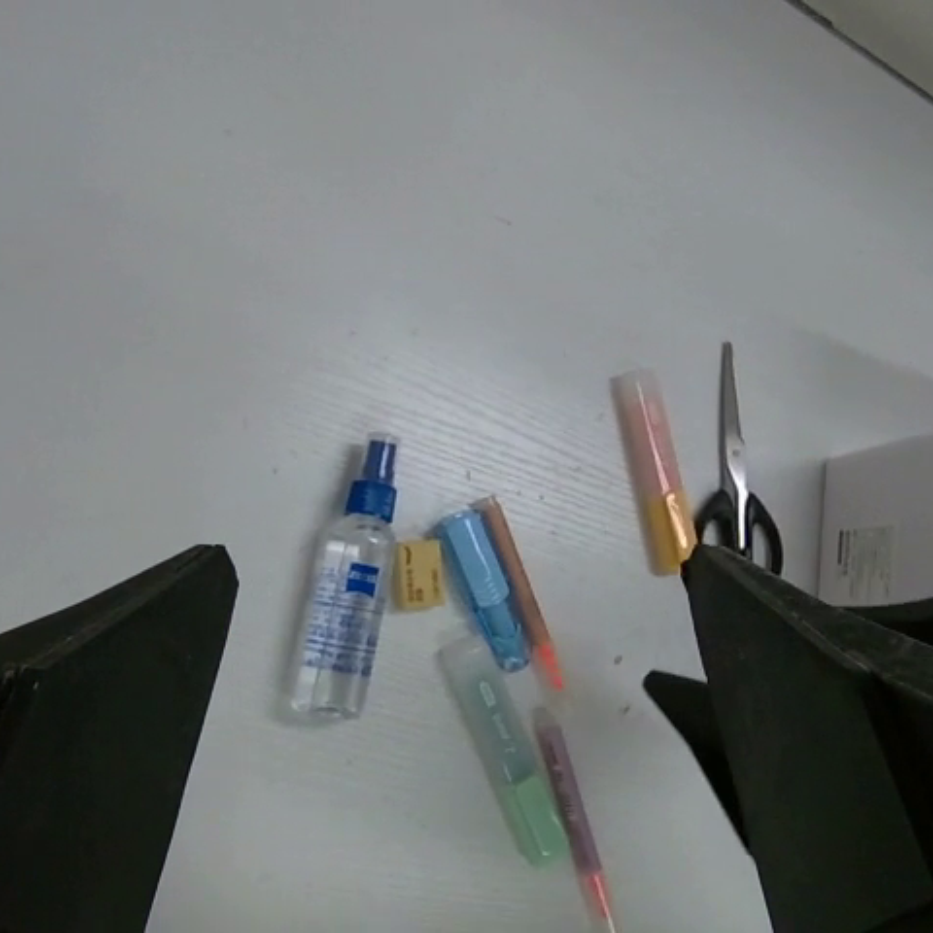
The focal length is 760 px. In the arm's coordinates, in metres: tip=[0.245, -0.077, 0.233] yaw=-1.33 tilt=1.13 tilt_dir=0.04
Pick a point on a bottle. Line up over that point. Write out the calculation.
Bottle: at (339, 636)
Going straight down, the gripper lands at: (288, 599)
Error right in the picture ≈ 0.019 m
Error up in the picture ≈ -0.016 m
Picture right, in the arm's axes = (cos(yaw), sin(yaw)) = (cos(-1.33), sin(-1.33)) = (0.238, -0.971)
Picture up, in the arm's axes = (-sin(yaw), cos(yaw)) = (0.971, 0.238)
Move = error right × picture right + error up × picture up = 0.019 × (0.238, -0.971) + (-0.016) × (0.971, 0.238) = (-0.011, -0.022) m
Target = tip + move = (0.245, -0.077) + (-0.011, -0.022) = (0.234, -0.099) m
Length of the move = √((-0.011)² + (-0.022)²) = 0.025 m
Lined up before the move (within 0.02 m)? 0.025 ≥ 0.02, so no
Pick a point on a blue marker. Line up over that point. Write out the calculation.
Blue marker: at (477, 572)
Going straight down, the gripper lands at: (288, 599)
Error right in the picture ≈ 0.089 m
Error up in the picture ≈ 0.014 m
Picture right, in the arm's axes = (cos(yaw), sin(yaw)) = (cos(-1.33), sin(-1.33)) = (0.238, -0.971)
Picture up, in the arm's axes = (-sin(yaw), cos(yaw)) = (0.971, 0.238)
Move = error right × picture right + error up × picture up = 0.089 × (0.238, -0.971) + 0.014 × (0.971, 0.238) = (0.035, -0.083) m
Target = tip + move = (0.245, -0.077) + (0.035, -0.083) = (0.280, -0.160) m
Length of the move = √(0.035² + (-0.083)²) = 0.090 m
Lined up before the move (within 0.02 m)? 0.090 ≥ 0.02, so no
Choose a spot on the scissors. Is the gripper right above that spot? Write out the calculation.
Scissors: at (731, 510)
Going straight down, the gripper lands at: (288, 599)
Error right in the picture ≈ 0.254 m
Error up in the picture ≈ 0.055 m
Picture right, in the arm's axes = (cos(yaw), sin(yaw)) = (cos(-1.33), sin(-1.33)) = (0.238, -0.971)
Picture up, in the arm's axes = (-sin(yaw), cos(yaw)) = (0.971, 0.238)
Move = error right × picture right + error up × picture up = 0.254 × (0.238, -0.971) + 0.055 × (0.971, 0.238) = (0.114, -0.234) m
Target = tip + move = (0.245, -0.077) + (0.114, -0.234) = (0.359, -0.311) m
Length of the move = √(0.114² + (-0.234)²) = 0.260 m
Lined up (within 0.02 m)? 0.260 ≥ 0.02, so no
